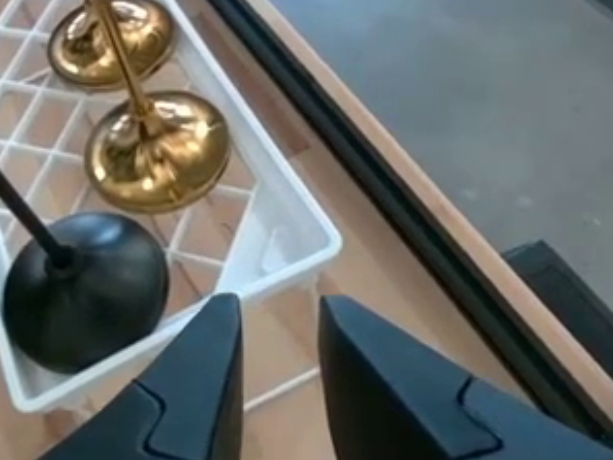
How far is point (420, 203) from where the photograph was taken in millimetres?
439

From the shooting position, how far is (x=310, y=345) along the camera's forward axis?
1.333 feet

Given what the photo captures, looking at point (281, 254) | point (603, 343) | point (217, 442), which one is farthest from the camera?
point (603, 343)

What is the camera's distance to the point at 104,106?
327 mm

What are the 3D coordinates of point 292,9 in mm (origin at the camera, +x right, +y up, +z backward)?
(-41, 571, -1741)

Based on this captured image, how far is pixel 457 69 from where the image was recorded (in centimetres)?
161.2

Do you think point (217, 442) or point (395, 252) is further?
point (395, 252)

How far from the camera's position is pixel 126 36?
1.051 ft

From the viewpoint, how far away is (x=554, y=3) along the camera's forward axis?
1.711 metres

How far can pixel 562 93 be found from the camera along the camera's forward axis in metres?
1.563

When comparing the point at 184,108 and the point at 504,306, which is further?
the point at 504,306

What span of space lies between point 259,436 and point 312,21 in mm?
1480

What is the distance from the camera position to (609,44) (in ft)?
5.348

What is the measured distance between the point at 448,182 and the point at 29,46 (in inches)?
46.71

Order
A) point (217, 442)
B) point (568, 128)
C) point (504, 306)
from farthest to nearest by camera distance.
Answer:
point (568, 128) → point (504, 306) → point (217, 442)

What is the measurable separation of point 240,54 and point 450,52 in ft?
3.954

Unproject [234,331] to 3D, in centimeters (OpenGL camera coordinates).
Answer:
(-1.0, -1.4, -9.0)

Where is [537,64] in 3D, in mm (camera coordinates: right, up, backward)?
(526, 381, -1610)

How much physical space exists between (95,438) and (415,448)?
0.105 feet

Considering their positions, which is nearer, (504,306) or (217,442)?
(217,442)

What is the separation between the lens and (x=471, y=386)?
0.076 meters

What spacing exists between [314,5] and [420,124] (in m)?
0.467

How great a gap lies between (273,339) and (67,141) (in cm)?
17.1
